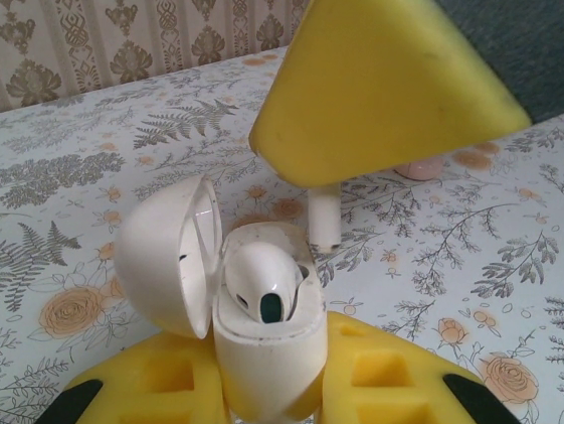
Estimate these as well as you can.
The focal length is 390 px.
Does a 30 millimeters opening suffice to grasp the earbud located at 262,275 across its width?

Yes.

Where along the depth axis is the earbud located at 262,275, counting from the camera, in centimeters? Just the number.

6.4

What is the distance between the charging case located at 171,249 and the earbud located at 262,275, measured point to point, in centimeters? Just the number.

1.5

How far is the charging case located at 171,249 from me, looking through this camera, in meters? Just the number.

0.060

